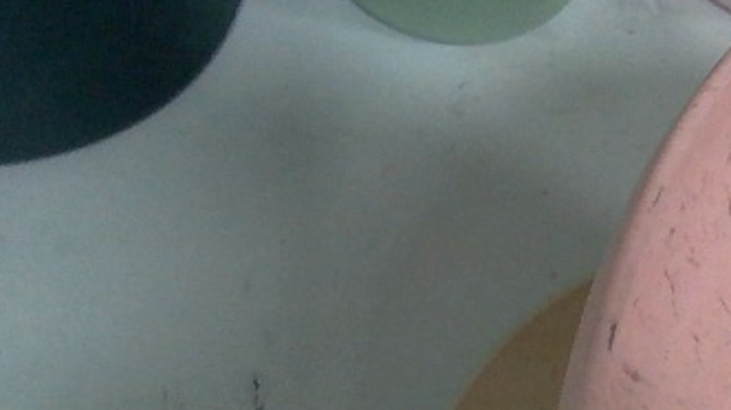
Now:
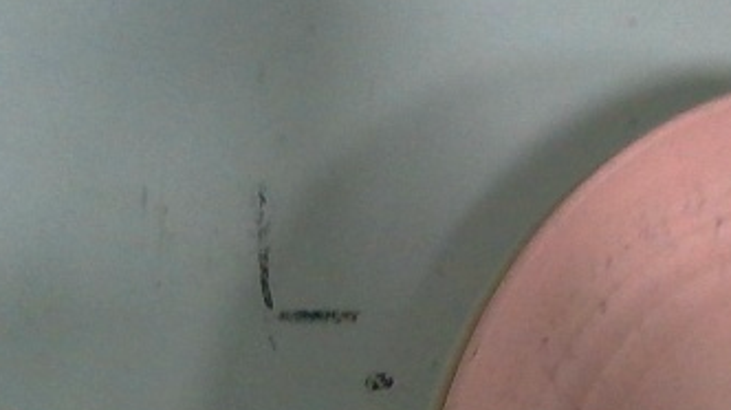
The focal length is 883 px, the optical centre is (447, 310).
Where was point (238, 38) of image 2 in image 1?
[227, 258]
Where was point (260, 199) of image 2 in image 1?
[255, 384]
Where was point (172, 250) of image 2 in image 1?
out of view
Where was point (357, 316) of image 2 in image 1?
out of view
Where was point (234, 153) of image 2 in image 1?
[232, 350]
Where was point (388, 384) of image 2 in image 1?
out of view
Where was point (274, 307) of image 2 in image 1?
out of view
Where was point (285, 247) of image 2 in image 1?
out of view
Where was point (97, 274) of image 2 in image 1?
out of view
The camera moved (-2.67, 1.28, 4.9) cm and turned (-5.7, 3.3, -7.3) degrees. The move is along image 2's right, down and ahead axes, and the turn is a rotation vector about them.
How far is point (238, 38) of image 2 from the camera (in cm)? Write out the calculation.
In image 1: (227, 258)
Lens distortion: small
With the camera's turn undone = (227, 258) rotated by (5.7, -3.3, 7.3) degrees = (183, 136)
Shift in y = 136 − 38 = 98 px
Pixels from centre = 136 − 310 = -174 px
Depth = (focal length × move down − pixels from centre × move ahead) ÷ shift = (883 × 1.28 − (-174) × 4.9) ÷ 98 = (1130.24 − (-852.6)) ÷ 98 = 1982.84 ÷ 98 = 20.2 cm
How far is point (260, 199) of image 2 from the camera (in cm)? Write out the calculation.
In image 1: (255, 384)
Lens distortion: small
With the camera's turn undone = (255, 384) rotated by (5.7, -3.3, 7.3) degrees = (199, 268)
Shift in y = 268 − 199 = 69 px
Pixels from centre = 268 − 310 = -42 px
Depth = (focal length × move down − pixels from centre × move ahead) ÷ shift = (883 × 1.28 − (-42) × 4.9) ÷ 69 = (1130.24 − (-205.8)) ÷ 69 = 1336.04 ÷ 69 = 19.4 cm
